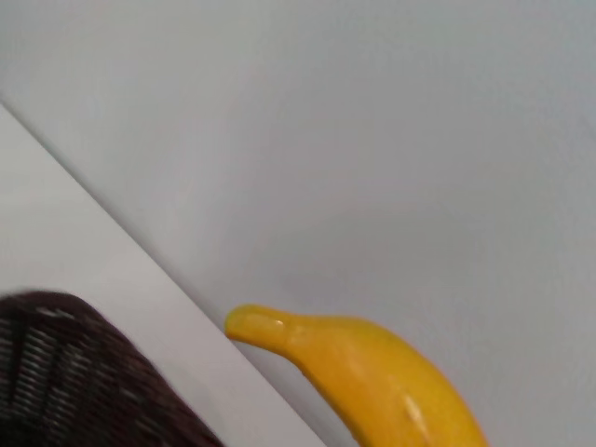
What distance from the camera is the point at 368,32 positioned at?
1.225 ft

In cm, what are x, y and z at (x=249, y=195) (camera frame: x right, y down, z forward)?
(-4.7, -2.6, 48.2)

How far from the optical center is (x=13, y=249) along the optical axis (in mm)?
517

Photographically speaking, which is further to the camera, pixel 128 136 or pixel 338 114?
pixel 128 136

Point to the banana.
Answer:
(372,372)

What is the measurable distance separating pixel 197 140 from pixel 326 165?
0.451ft

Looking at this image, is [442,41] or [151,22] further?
[151,22]

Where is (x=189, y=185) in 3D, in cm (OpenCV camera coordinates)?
(-10.7, -3.6, 52.4)

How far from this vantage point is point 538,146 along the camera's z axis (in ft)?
1.09

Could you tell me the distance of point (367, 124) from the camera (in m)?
0.40

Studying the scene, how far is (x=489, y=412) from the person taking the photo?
1.328 feet

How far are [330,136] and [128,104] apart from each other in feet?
0.77

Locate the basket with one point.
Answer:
(75, 383)

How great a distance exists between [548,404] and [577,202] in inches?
5.44

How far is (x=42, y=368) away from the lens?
382 millimetres

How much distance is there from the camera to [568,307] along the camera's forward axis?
0.34 meters

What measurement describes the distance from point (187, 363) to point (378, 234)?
0.669ft

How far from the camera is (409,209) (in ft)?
1.30
